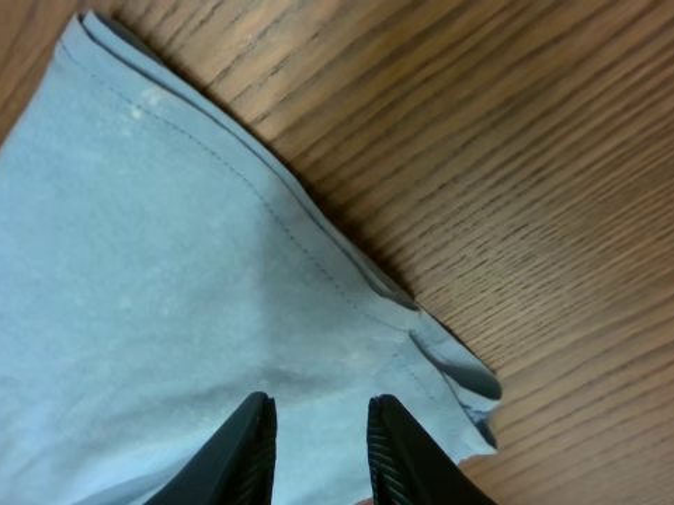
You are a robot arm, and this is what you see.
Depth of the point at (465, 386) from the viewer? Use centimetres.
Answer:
19.0 cm
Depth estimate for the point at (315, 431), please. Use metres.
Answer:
0.208 m
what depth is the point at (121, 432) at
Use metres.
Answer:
0.213 m
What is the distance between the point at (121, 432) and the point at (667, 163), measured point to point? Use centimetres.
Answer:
24.8 cm
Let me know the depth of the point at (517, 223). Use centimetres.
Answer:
16.1 cm
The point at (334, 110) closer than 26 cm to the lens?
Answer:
Yes
